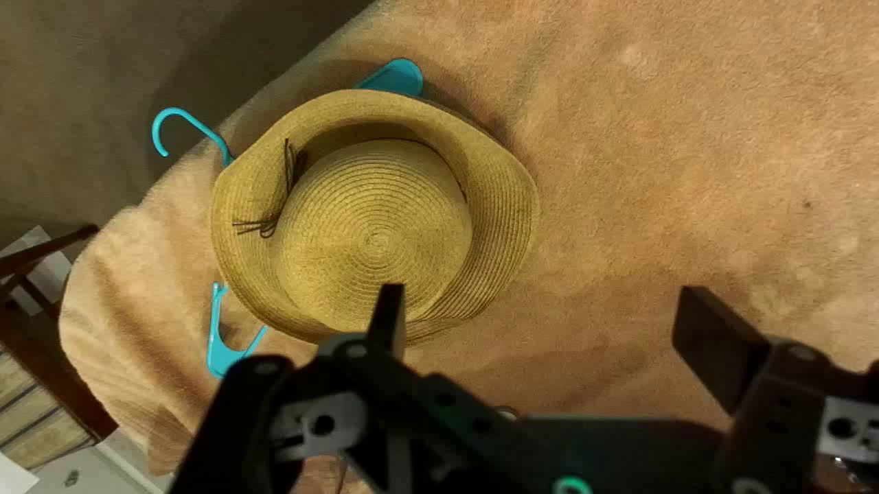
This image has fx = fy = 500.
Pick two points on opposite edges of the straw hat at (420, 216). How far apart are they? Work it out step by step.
Physical size ≈ 32.7 cm
Endpoints: (210, 214), (535, 218)
Apparent size = √((535 − 210)² + (218 − 214)²) = 325 px
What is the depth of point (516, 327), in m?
0.58
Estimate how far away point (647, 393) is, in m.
0.59
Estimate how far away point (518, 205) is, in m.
0.51
